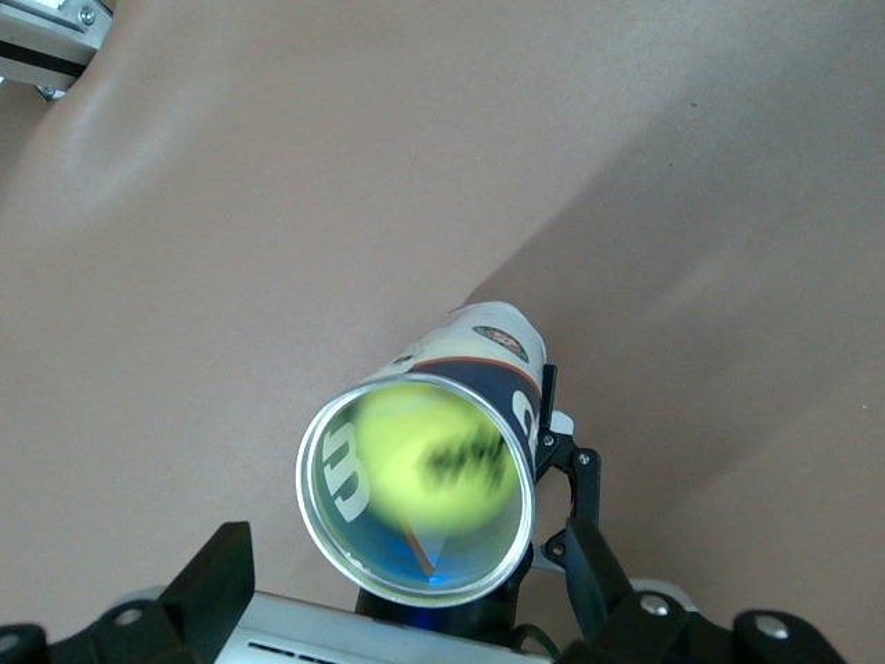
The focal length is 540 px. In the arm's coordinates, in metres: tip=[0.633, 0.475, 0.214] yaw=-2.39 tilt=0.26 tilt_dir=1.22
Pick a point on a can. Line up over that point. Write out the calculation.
Can: pixel (419, 545)
Spot straight below the gripper: (412, 526)
Error right in the image ≈ 0.003 m
Error up in the image ≈ -0.006 m
Image right, in the arm's axes = (cos(yaw), sin(yaw)) = (cos(-2.39), sin(-2.39)) = (-0.731, -0.683)
Image up, in the arm's axes = (-sin(yaw), cos(yaw)) = (0.683, -0.731)
Move = error right × image right + error up × image up = 0.003 × (-0.731, -0.683) + (-0.006) × (0.683, -0.731) = (-0.006, 0.002) m
New position = tip + move = (0.633, 0.475) + (-0.006, 0.002) = (0.627, 0.477) m
Distance to move = √((-0.006)² + 0.002²) = 0.006 m
Lined up before the move (within 0.02 m)? 0.006 < 0.02, so yes
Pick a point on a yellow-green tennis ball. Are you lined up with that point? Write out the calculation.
Yellow-green tennis ball: pixel (437, 462)
Spot straight below the gripper: (412, 526)
Error right in the image ≈ 0.007 m
Error up in the image ≈ 0.019 m
Image right, in the arm's axes = (cos(yaw), sin(yaw)) = (cos(-2.39), sin(-2.39)) = (-0.731, -0.683)
Image up, in the arm's axes = (-sin(yaw), cos(yaw)) = (0.683, -0.731)
Move = error right × image right + error up × image up = 0.007 × (-0.731, -0.683) + 0.019 × (0.683, -0.731) = (0.008, -0.019) m
New position = tip + move = (0.633, 0.475) + (0.008, -0.019) = (0.641, 0.456) m
Distance to move = √(0.008² + (-0.019)²) = 0.021 m
Lined up (within 0.02 m)? 0.021 ≥ 0.02, so no
